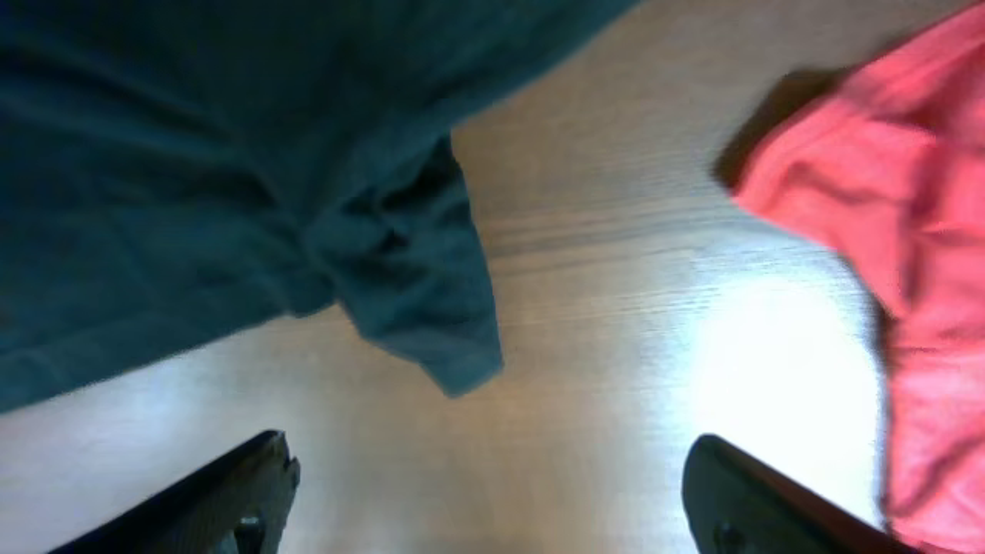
| finger alignment to the dark cloth at (234, 185) | 0.118m left, then 0.014m up. |
| the dark cloth at (234, 185) offset from fingertips along pointing direction | 0.154m. |
